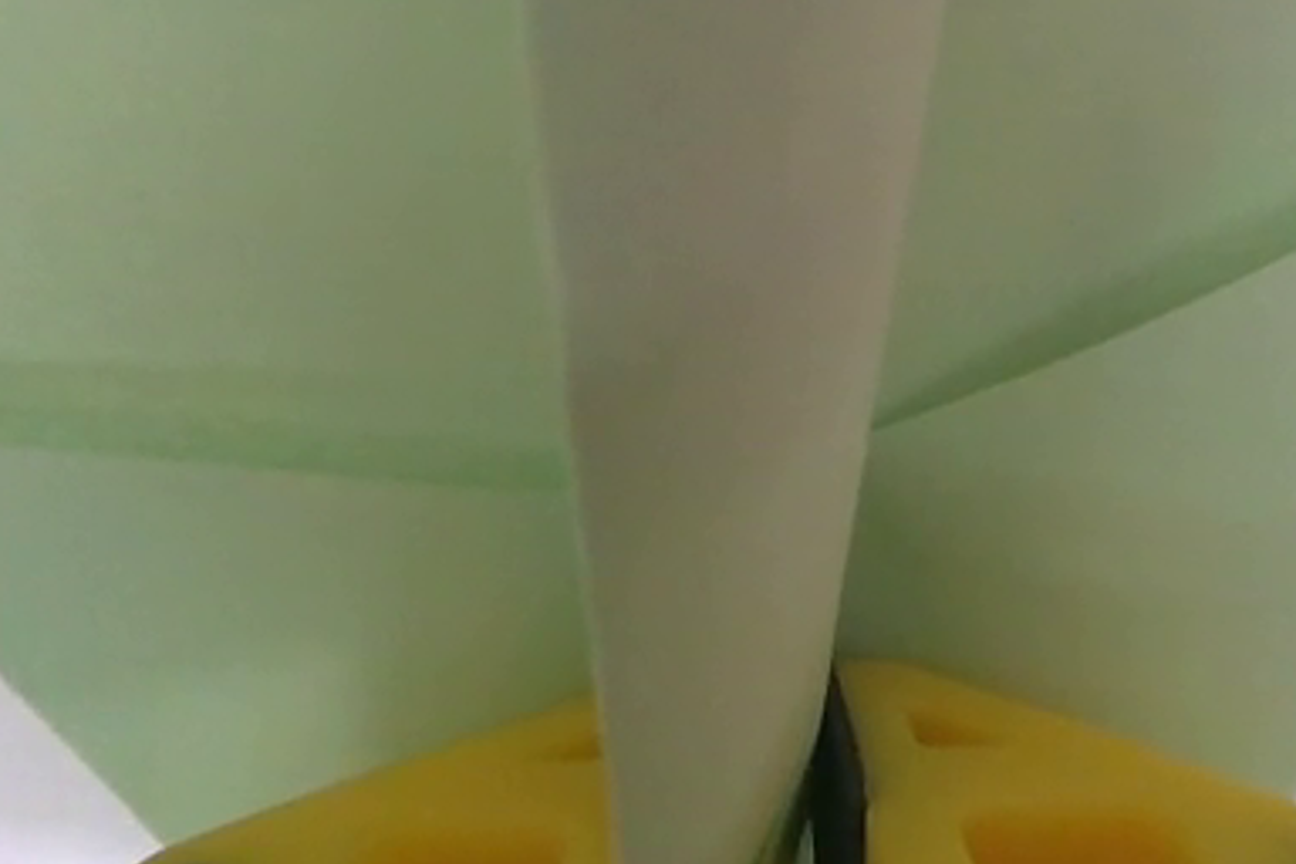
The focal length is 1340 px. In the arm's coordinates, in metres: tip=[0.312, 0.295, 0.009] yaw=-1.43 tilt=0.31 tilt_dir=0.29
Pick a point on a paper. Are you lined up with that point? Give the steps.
Paper: at (413, 329)
Going straight down, the gripper lands at: (760, 732)
Gap right in the picture ≈ -0.021 m
Gap up in the picture ≈ 0.029 m
Picture right, in the arm's axes = (cos(yaw), sin(yaw)) = (cos(-1.43), sin(-1.43)) = (0.140, -0.990)
Picture up, in the arm's axes = (-sin(yaw), cos(yaw)) = (0.990, 0.140)
Move = gap right × picture right + gap up × picture up = -0.021 × (0.140, -0.990) + 0.029 × (0.990, 0.140) = (0.026, 0.025) m
Goal = tip + move = (0.312, 0.295) + (0.026, 0.025) = (0.338, 0.320) m
Distance to move = √(0.026² + 0.025²) = 0.036 m
Lined up (within 0.02 m)? 0.036 ≥ 0.02, so no
